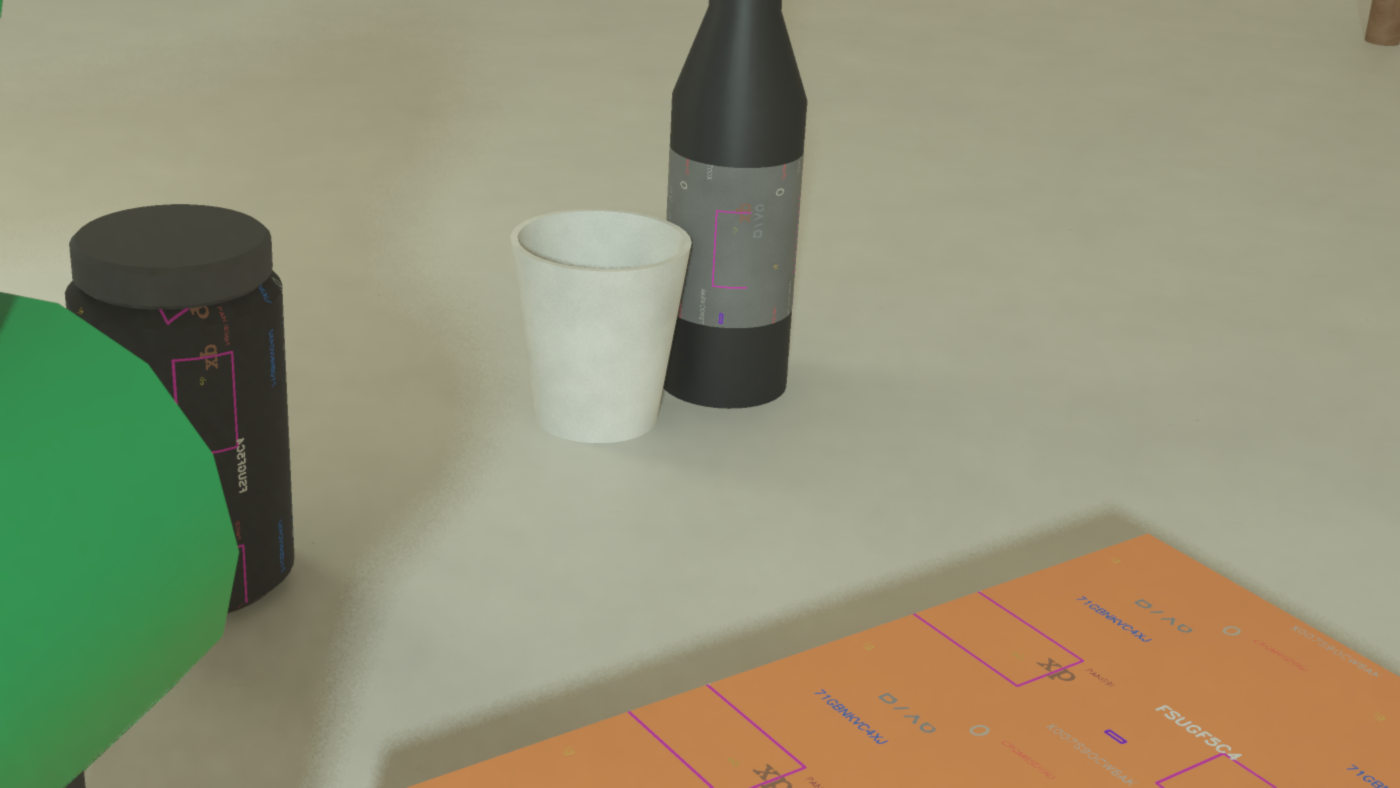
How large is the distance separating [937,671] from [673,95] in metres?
0.350

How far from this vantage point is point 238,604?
0.692 meters

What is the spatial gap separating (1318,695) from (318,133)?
818mm

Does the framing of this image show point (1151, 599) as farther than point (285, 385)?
No

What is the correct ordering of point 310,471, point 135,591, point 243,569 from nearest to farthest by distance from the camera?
point 135,591 → point 243,569 → point 310,471

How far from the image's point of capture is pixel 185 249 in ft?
2.137

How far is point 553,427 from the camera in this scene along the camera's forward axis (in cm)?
84.3

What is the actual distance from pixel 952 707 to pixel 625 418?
30.5 cm

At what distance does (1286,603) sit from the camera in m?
0.742

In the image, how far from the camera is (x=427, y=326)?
949mm

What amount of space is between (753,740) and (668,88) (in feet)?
2.878

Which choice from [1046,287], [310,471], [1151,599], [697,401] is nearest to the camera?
[1151,599]

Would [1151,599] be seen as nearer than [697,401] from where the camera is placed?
Yes

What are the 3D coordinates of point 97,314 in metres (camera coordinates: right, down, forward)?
(-0.202, -0.027, 0.644)

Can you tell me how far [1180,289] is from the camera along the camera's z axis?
41.18 inches

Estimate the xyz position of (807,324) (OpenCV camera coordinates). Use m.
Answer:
(0.055, -0.035, 0.975)

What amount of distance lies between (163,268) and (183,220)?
4.6 cm

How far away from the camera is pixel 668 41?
4.857 ft

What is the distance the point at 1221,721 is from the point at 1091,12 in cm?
117.1

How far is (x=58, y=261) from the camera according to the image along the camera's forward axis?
1.004 m

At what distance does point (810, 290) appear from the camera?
101.8 cm

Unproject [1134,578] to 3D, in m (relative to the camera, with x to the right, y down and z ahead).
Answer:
(0.144, 0.061, 0.637)
